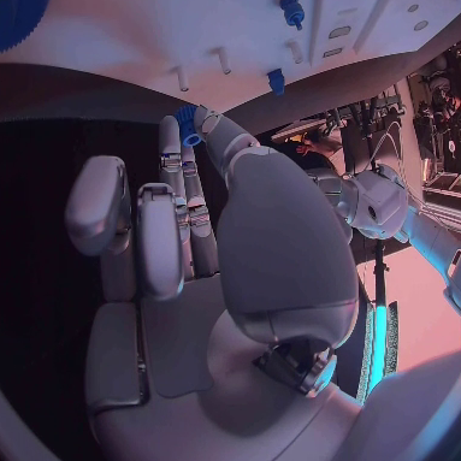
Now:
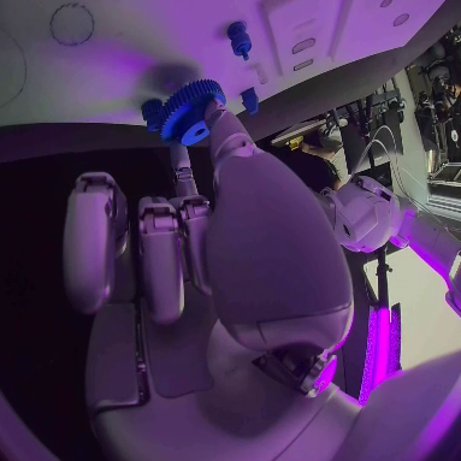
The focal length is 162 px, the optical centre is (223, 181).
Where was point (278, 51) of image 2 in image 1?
[318, 33]
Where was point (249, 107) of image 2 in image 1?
[276, 88]
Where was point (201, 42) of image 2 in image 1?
[254, 4]
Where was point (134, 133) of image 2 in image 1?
[151, 103]
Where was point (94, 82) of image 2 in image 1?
[129, 21]
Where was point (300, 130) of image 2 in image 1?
[300, 128]
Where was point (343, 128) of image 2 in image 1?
[343, 128]
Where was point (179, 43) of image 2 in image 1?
out of view
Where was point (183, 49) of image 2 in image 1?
[235, 7]
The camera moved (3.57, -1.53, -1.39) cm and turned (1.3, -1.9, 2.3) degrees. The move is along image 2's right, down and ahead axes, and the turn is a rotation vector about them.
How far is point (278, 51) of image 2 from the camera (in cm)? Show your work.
Same point in image 1: (318, 33)
Lens distortion: too large to triangulate
Depth by eye ≈ 12.1 cm
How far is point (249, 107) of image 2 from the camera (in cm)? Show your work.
Same point in image 1: (276, 88)
Lens distortion: too large to triangulate
Depth by eye ≈ 19.8 cm
